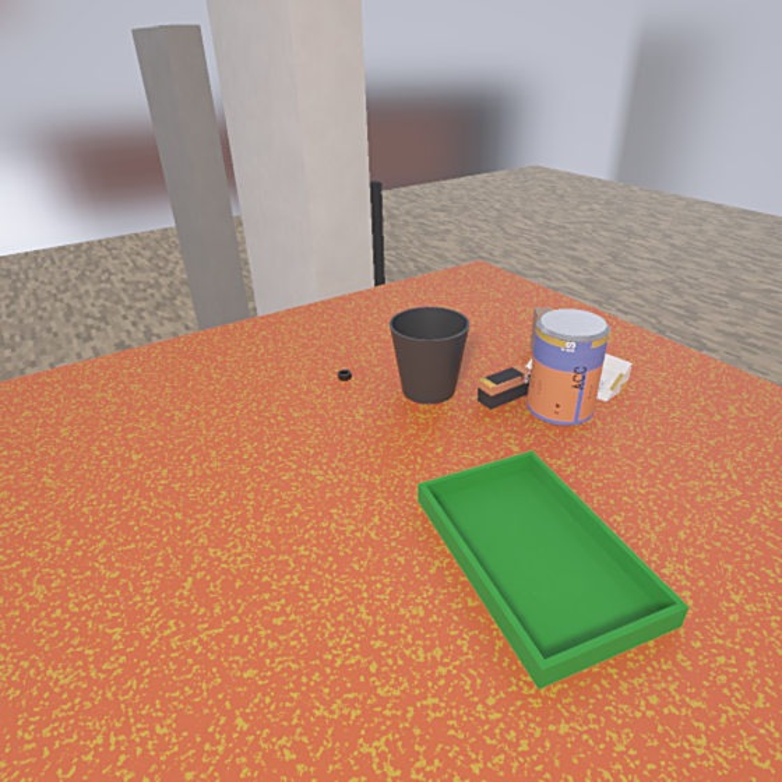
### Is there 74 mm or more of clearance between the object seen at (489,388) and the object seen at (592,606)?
Yep

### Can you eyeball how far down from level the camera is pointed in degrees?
32

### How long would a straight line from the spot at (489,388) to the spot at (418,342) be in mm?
100

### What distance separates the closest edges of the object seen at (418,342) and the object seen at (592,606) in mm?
137

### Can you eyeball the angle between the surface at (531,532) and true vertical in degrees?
90

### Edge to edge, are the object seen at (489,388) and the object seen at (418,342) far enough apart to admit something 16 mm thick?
Yep

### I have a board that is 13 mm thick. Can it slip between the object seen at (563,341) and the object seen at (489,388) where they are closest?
Nope

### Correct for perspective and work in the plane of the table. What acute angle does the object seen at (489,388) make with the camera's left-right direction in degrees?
32

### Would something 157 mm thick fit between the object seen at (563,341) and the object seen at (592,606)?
Nope

